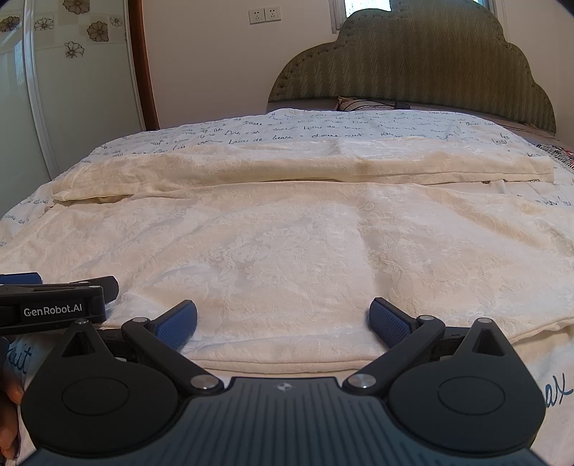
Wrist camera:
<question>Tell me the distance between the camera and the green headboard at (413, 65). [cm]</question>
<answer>111.8 centimeters</answer>
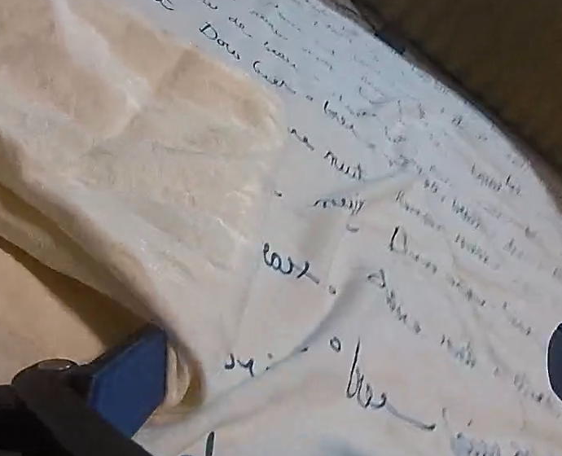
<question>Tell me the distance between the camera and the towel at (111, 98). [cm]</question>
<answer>23.4 centimeters</answer>
